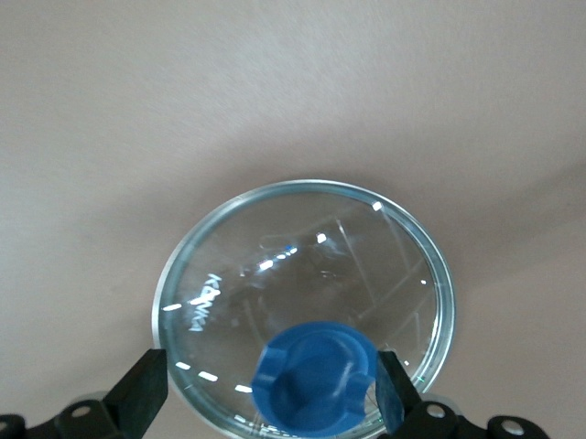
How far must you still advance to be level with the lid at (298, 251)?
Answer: 0.037 meters
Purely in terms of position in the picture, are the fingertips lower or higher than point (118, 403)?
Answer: Higher
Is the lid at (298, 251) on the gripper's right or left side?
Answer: Right
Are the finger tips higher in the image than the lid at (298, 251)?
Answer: No
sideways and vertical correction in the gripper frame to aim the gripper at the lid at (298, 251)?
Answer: Right by 0.011 meters, up by 0.043 meters
